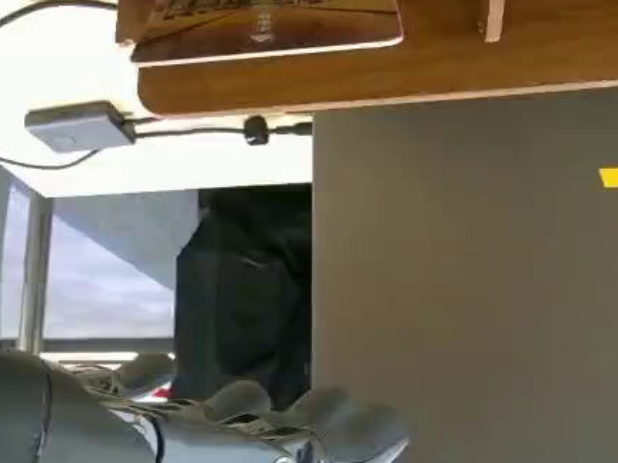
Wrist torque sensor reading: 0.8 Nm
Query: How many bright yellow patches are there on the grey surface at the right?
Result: There is one yellow patch.
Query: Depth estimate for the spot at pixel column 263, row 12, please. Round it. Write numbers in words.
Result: Thirteen centimetres
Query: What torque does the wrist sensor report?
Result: 0.8 Nm
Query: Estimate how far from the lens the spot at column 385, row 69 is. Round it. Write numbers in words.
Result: Sixteen centimetres
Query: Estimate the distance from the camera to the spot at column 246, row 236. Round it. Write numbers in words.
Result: Seventy-seven centimetres
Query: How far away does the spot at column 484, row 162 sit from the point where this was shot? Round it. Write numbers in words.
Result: Thirty-three centimetres
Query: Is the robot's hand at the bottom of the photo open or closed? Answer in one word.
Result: Open
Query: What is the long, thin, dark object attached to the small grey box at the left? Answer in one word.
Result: Cable
